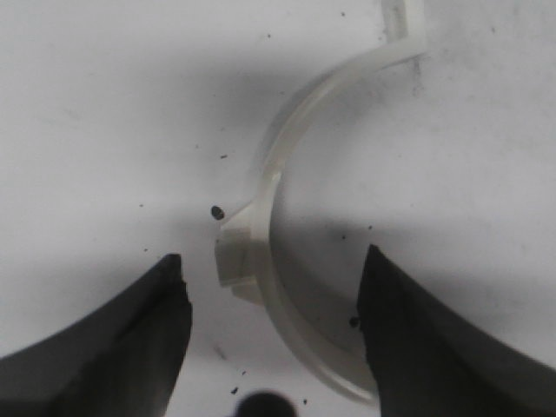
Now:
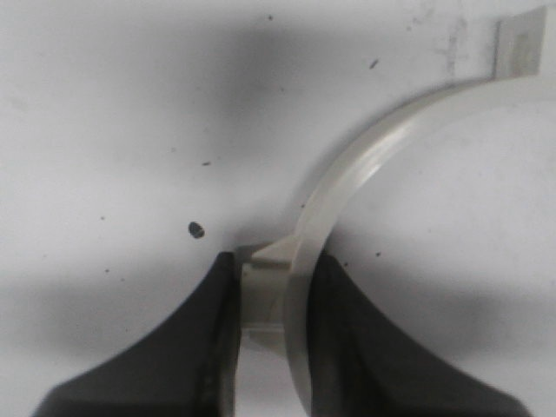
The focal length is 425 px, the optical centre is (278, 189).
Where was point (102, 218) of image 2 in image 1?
[141, 205]
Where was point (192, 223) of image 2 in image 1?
[214, 207]
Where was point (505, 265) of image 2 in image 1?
[481, 233]
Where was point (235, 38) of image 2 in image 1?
[244, 54]
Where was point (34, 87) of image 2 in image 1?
[85, 101]
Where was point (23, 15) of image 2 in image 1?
[76, 44]
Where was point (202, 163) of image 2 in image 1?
[220, 156]
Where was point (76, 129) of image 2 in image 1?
[119, 133]
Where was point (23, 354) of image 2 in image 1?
hidden
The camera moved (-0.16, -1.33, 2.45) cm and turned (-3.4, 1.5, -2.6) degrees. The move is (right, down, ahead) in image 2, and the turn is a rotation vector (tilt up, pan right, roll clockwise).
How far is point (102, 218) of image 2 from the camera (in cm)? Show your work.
Same point in image 1: (141, 205)
Lens distortion: small
Without the rotation = (141, 205) rotated by (3.4, -1.5, 2.6) degrees = (129, 173)
Parallax in y = 173 − 218 = -45 px
Pixels from centre = 173 − 189 = -16 px
Depth = (focal length × move down − pixels from centre × move ahead) ÷ parallax = (425 × (-1.33) − (-16) × 2.45) ÷ (-45) = (-565.25 − (-39.2)) ÷ (-45) = -526.05 ÷ (-45) = 11.7 cm
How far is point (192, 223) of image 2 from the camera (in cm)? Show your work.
Same point in image 1: (214, 207)
Lens distortion: small
Without the rotation = (214, 207) rotated by (3.4, -1.5, 2.6) degrees = (202, 179)
Parallax in y = 179 − 223 = -44 px
Pixels from centre = 179 − 189 = -10 px
Depth = (focal length × move down − pixels from centre × move ahead) ÷ parallax = (425 × (-1.33) − (-10) × 2.45) ÷ (-44) = (-565.25 − (-24.5)) ÷ (-44) = -540.75 ÷ (-44) = 12.3 cm
